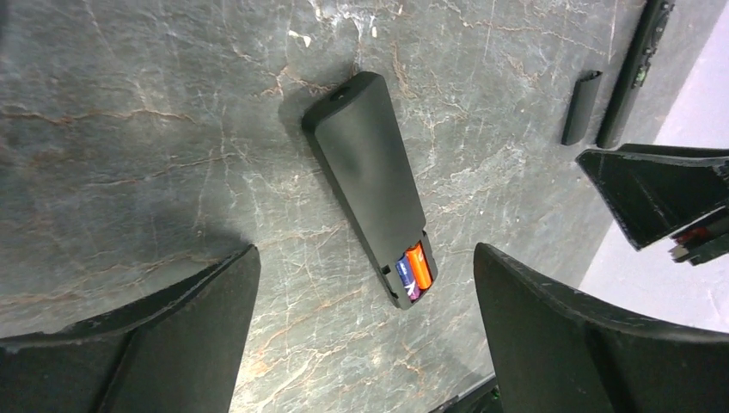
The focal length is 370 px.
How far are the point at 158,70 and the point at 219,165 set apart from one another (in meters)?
0.035

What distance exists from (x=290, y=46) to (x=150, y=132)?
5.3cm

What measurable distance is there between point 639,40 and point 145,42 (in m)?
0.395

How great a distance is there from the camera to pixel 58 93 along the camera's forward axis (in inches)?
3.62

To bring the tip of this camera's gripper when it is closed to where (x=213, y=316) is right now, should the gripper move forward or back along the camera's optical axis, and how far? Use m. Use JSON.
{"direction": "back", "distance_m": 0.045}

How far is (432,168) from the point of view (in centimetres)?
21.0

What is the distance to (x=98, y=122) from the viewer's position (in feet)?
0.326

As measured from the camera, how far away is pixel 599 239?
597mm

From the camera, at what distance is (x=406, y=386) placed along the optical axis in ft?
1.015

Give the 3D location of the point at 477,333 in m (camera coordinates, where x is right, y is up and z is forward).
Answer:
(0.109, -0.128, 0.376)

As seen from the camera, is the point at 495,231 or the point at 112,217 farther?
the point at 495,231

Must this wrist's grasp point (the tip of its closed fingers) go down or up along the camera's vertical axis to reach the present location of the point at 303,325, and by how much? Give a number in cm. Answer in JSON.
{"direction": "down", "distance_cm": 4.2}

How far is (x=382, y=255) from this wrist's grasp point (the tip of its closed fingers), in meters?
0.045

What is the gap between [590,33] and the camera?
273mm

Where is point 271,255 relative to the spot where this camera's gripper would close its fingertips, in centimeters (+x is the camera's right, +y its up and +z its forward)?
(-4.0, -0.2, 0.9)

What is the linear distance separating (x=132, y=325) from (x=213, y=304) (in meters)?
0.030

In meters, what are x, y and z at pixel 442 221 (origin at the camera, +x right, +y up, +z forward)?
(0.046, -0.009, 0.240)

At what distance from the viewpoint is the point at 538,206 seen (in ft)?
1.137

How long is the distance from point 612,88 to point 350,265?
0.322m

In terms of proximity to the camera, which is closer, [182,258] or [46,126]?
[46,126]

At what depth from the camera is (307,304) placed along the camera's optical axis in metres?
0.186

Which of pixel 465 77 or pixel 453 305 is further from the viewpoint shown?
pixel 453 305

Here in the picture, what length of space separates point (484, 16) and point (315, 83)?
4.12 inches

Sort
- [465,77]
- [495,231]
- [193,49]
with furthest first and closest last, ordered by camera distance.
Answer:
[495,231] > [465,77] > [193,49]

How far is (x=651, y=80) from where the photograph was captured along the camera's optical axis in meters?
0.426

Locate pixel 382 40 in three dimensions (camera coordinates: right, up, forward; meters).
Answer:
(0.005, 0.068, 0.151)

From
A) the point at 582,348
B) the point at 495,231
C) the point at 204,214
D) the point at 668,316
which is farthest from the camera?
the point at 668,316
